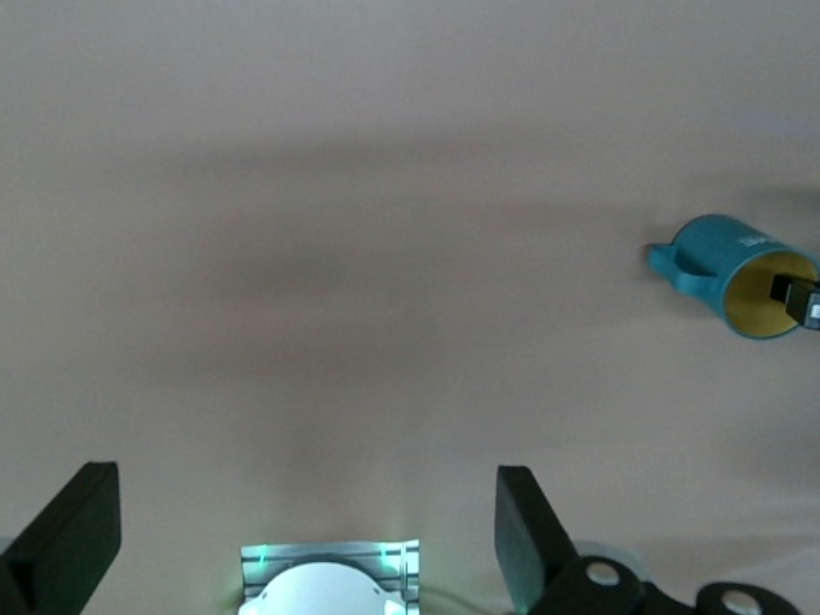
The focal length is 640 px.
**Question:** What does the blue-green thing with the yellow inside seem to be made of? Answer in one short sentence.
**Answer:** It seems to be made of glazed ceramic.

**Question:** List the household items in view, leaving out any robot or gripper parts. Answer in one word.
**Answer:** Mug

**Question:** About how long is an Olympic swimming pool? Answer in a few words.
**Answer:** 50 metres

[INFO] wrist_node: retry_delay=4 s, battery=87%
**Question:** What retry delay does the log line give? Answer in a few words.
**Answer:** 4 s

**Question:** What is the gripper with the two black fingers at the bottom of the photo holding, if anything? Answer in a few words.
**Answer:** Nothing, it's empty

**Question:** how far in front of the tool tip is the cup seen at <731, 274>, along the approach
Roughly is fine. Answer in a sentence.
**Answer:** Projected onto the approach axis, the distance from the fingertips to the cup seen at <731, 274> comes to 33 cm.

